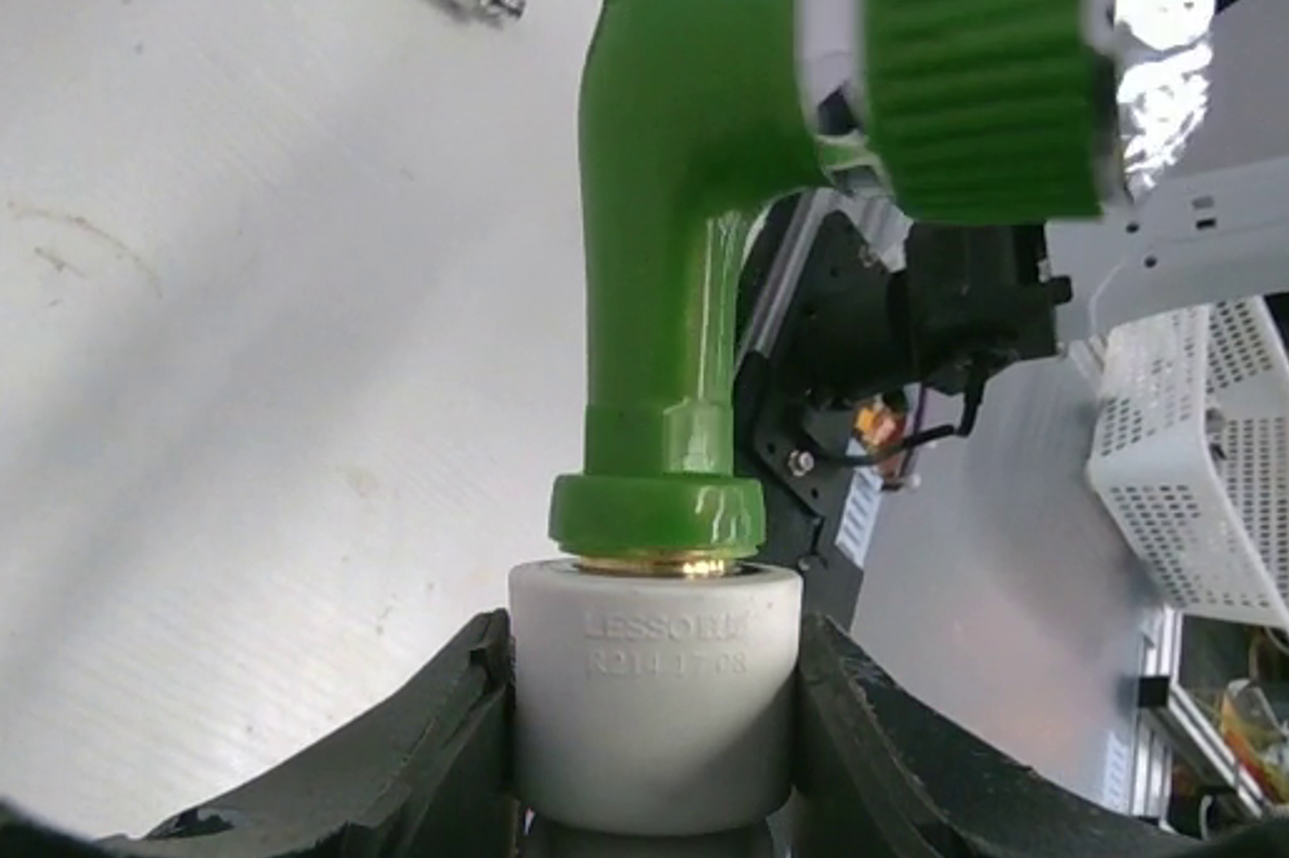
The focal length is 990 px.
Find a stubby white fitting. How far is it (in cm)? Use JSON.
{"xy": [649, 679], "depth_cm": 11.3}
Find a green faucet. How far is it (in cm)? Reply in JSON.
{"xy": [732, 93], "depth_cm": 11.0}
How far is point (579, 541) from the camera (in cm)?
12.2
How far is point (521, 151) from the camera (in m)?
0.44
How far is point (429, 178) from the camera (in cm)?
40.5
